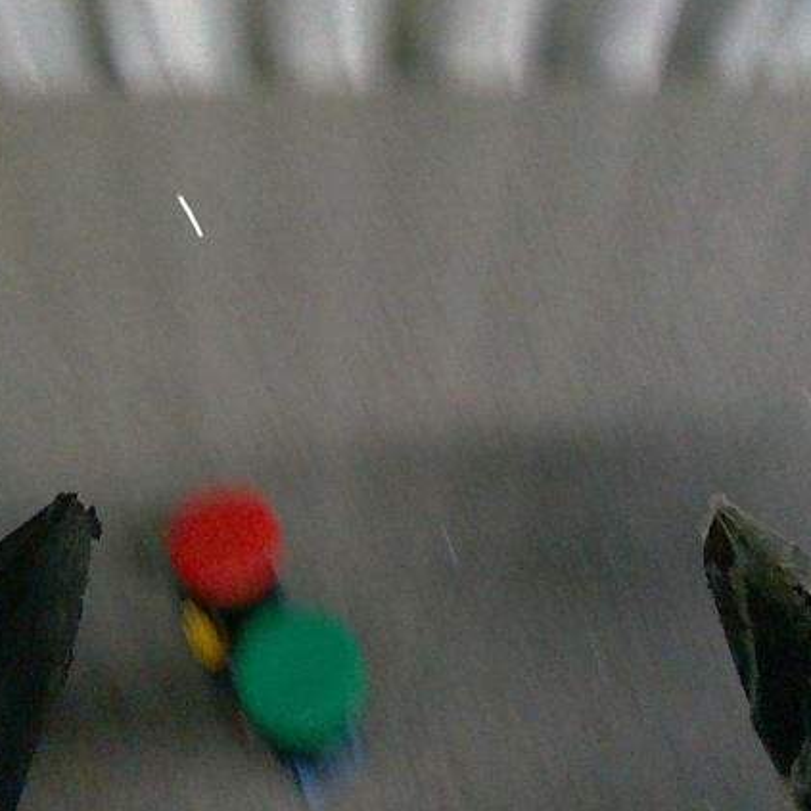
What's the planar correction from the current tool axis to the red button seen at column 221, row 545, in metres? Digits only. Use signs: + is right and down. [-0.042, 0.108]
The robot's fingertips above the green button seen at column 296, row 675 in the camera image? yes
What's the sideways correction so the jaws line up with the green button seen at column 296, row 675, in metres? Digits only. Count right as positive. -0.016
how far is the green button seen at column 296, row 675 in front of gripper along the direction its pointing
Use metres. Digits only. 0.064
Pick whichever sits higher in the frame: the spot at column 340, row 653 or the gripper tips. the gripper tips
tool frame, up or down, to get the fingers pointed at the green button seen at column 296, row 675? down
